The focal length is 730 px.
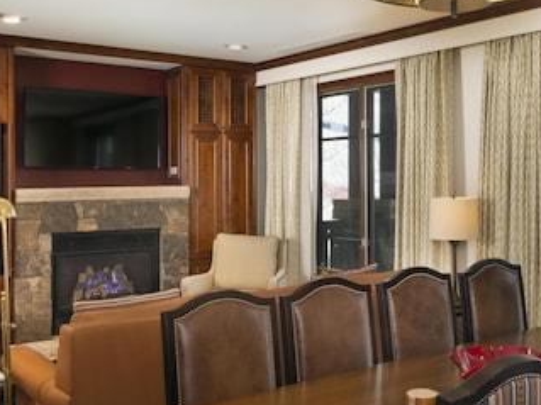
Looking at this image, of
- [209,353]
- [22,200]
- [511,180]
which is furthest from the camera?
[22,200]

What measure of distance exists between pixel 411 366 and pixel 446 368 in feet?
0.47

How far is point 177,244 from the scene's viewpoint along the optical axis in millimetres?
7321

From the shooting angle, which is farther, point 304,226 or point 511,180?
point 304,226

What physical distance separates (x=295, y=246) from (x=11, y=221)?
8.14 feet

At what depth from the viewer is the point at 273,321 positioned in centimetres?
265

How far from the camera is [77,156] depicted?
280 inches

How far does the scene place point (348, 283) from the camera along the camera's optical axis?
116 inches

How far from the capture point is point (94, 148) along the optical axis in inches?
285

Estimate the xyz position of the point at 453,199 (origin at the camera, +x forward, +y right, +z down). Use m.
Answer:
(4.78, 1.23, -0.03)

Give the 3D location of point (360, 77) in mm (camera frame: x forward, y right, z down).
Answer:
(6352, 789, -1094)

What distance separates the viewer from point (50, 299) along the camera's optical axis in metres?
6.73

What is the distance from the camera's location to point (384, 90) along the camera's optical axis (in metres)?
6.22

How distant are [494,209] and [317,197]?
2.39m

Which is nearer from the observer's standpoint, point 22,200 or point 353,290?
point 353,290

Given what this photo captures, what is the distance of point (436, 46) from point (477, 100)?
1.79 ft

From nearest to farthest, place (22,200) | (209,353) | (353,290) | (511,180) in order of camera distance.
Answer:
(209,353) → (353,290) → (511,180) → (22,200)

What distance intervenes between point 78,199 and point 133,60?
1.39 m

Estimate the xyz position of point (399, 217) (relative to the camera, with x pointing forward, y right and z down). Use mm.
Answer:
(5661, 1017, 119)

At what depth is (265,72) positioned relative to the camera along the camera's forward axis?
7.50 meters

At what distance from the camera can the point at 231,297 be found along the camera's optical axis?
2584 millimetres

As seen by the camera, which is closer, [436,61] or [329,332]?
[329,332]

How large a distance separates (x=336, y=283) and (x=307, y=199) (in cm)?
405
